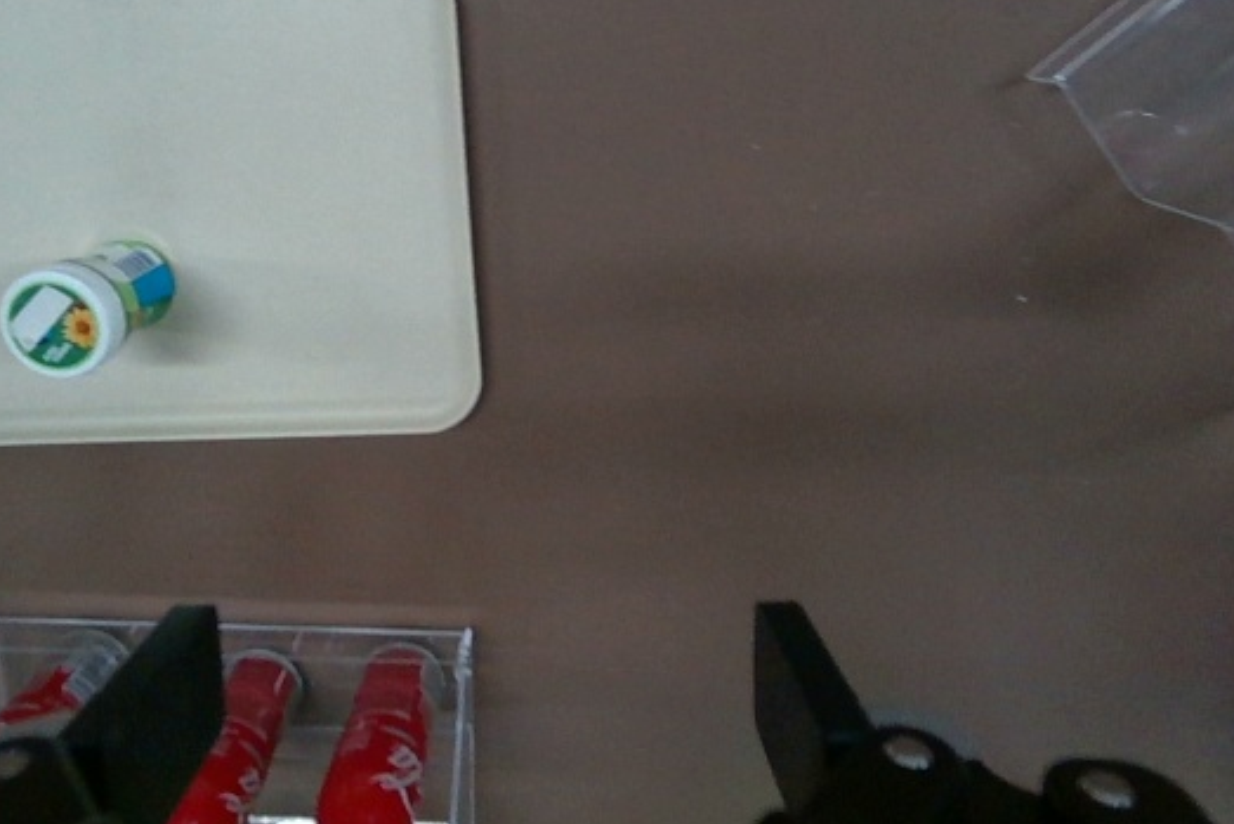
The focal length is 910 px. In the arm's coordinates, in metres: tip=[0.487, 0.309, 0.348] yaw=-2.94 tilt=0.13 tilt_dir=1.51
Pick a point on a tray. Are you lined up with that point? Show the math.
Tray: pixel (281, 128)
Where the gripper would land: (555, 229)
Offset right in the image ~ -0.148 m
Offset up in the image ~ 0.059 m
Image right, in the arm's axes = (cos(yaw), sin(yaw)) = (cos(-2.94), sin(-2.94)) = (-0.980, -0.200)
Image up, in the arm's axes = (-sin(yaw), cos(yaw)) = (0.200, -0.980)
Move = offset right * image right + offset up * image up = -0.148 * (-0.980, -0.200) + 0.059 * (0.200, -0.980) = (0.157, -0.028) m
Target = tip + move = (0.487, 0.309) + (0.157, -0.028) = (0.644, 0.281) m
Distance to move = sqrt(0.157**2 + (-0.028)**2) = 0.159 m
Lined up (within 0.02 m)? 0.159 >= 0.02, so no
